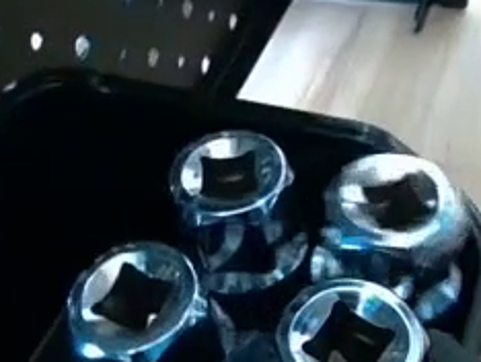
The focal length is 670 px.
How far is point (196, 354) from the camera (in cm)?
10.9
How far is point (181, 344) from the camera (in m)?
0.11
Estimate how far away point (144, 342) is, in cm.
10.5
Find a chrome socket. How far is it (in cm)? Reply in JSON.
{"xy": [354, 340], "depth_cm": 10.2}
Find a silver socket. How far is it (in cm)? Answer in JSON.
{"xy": [231, 175], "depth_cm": 12.4}
